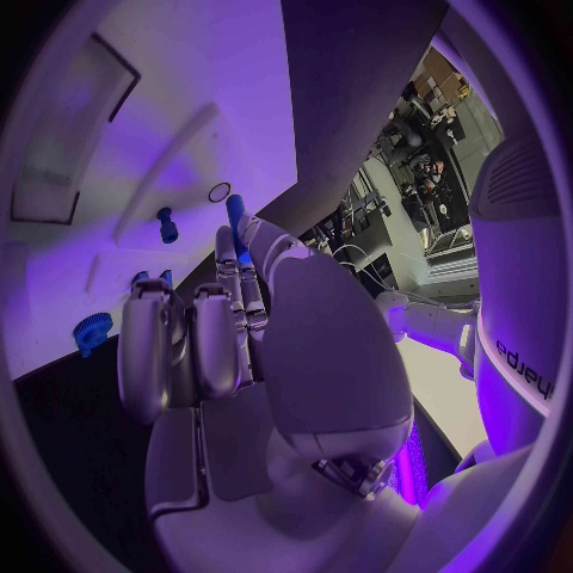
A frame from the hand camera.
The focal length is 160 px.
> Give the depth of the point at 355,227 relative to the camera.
approx. 139 cm
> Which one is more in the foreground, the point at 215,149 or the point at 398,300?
the point at 215,149
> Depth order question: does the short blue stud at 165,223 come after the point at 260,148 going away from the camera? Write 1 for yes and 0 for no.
0
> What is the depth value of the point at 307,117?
approx. 12 cm
